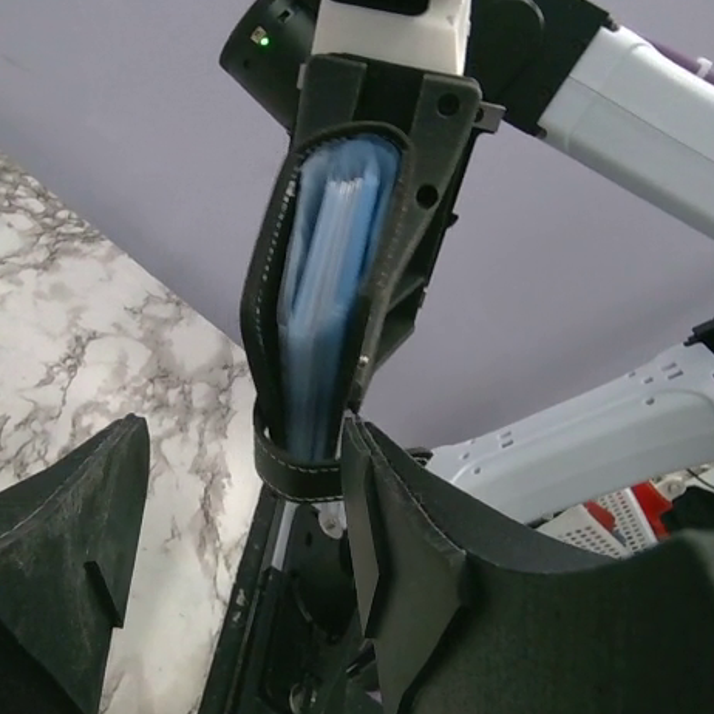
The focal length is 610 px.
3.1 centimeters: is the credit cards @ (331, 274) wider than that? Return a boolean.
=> False
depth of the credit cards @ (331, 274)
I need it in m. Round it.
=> 0.14 meters.
